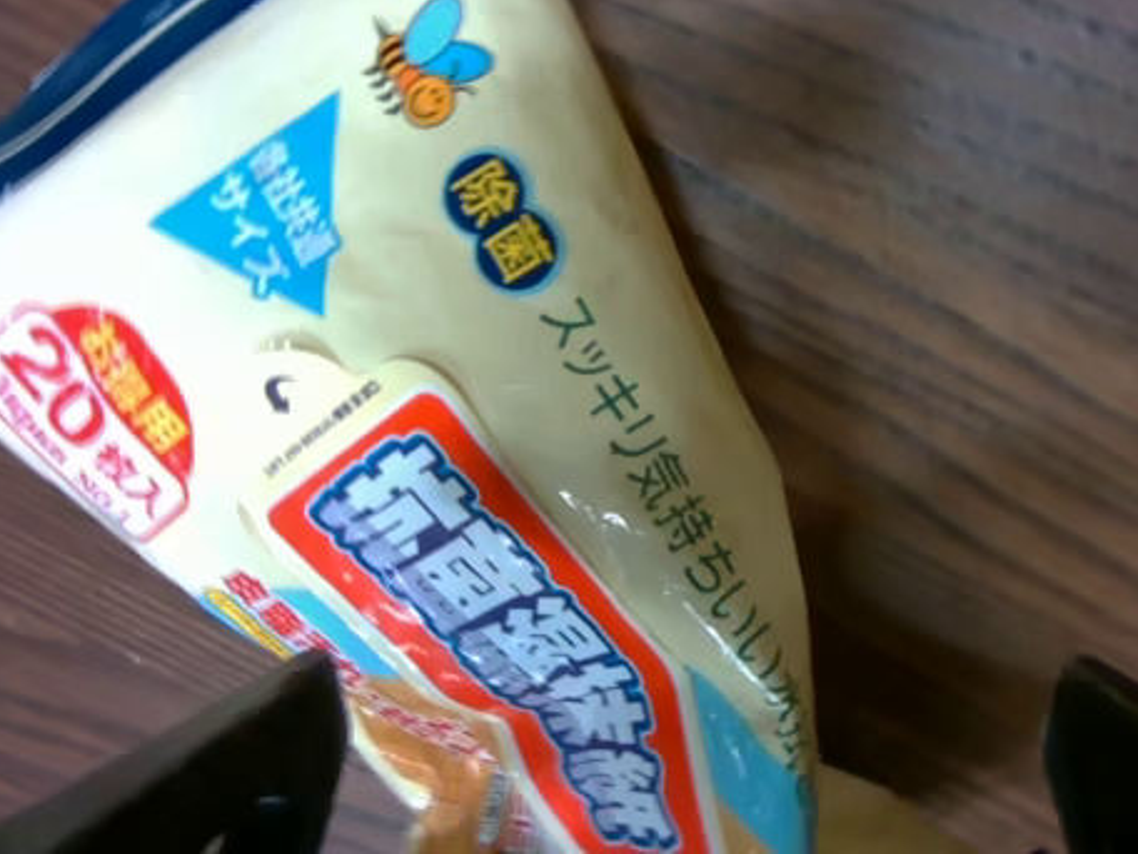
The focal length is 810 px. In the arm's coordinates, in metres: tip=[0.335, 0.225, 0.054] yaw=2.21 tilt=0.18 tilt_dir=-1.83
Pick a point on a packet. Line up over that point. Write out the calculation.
Packet: pixel (313, 318)
Where the gripper would land: (707, 611)
Gap right in the picture ≈ -0.057 m
Gap up in the picture ≈ 0.040 m
Picture right, in the arm's axes = (cos(yaw), sin(yaw)) = (cos(2.21), sin(2.21)) = (-0.597, 0.803)
Picture up, in the arm's axes = (-sin(yaw), cos(yaw)) = (-0.803, -0.597)
Move = gap right × picture right + gap up × picture up = -0.057 × (-0.597, 0.803) + 0.040 × (-0.803, -0.597) = (0.002, -0.070) m
Target = tip + move = (0.335, 0.225) + (0.002, -0.070) = (0.337, 0.155) m
Distance to move = √(0.002² + (-0.070)²) = 0.070 m
Lined up to begin with (within 0.02 m)? 0.070 ≥ 0.02, so no
